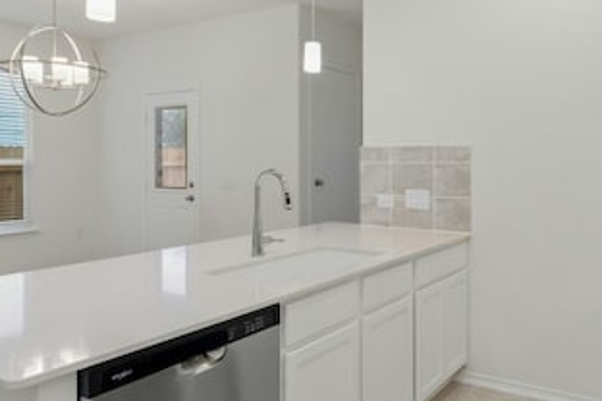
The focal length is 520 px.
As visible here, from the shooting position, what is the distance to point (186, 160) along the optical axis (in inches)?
226

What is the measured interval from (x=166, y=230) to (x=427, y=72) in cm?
377

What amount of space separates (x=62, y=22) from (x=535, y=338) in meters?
5.40

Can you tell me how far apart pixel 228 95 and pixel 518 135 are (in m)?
3.27

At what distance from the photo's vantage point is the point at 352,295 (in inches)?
77.4

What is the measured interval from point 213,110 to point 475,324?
354cm

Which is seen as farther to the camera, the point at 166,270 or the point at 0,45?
the point at 0,45

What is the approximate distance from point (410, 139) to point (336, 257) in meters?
0.95

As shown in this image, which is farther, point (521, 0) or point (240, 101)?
point (240, 101)

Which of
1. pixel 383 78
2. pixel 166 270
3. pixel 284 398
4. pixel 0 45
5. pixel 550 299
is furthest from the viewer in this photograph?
pixel 0 45

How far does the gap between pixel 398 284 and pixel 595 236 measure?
1.08 m

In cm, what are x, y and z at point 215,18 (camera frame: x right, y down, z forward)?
(-78, -181, 540)

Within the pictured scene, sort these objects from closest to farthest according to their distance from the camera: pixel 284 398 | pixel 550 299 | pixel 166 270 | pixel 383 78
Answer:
pixel 284 398 → pixel 166 270 → pixel 550 299 → pixel 383 78

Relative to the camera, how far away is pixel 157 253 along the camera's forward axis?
2.43 m

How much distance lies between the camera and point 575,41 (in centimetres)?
246

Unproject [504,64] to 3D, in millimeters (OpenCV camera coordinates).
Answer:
(1127, -749, 2702)

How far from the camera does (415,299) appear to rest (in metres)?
2.40

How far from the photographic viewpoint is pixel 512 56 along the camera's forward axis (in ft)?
8.77

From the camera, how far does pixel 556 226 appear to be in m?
2.55

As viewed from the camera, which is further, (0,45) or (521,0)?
(0,45)

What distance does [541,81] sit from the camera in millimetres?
2581

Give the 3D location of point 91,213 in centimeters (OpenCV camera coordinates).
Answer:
(-231, 14, 660)

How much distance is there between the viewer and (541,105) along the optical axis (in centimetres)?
259
